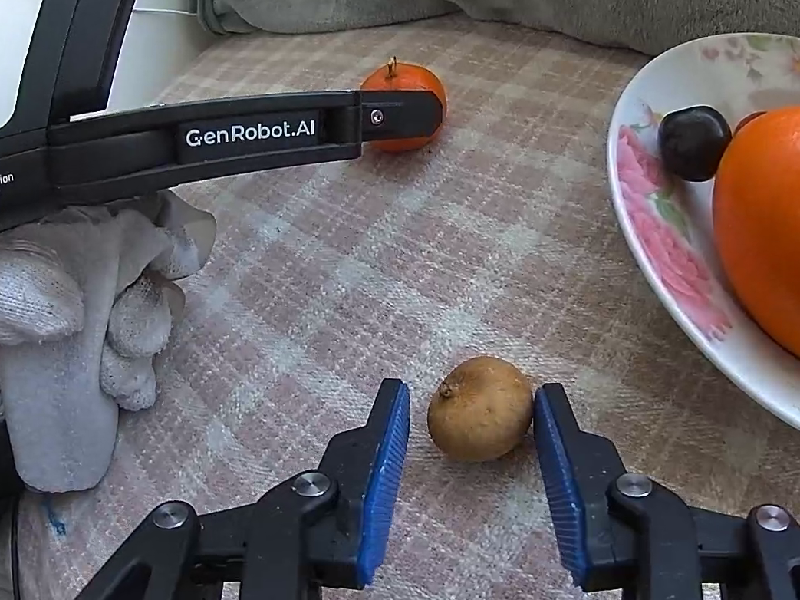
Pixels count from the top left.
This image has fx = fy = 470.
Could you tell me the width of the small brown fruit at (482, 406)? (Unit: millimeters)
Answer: roughly 28 mm
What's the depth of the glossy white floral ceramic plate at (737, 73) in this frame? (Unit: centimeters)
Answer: The depth is 16.0 cm.
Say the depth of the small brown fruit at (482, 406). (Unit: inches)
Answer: About 4.3 in.
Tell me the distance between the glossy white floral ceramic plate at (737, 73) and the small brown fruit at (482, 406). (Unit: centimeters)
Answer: 16.6 cm
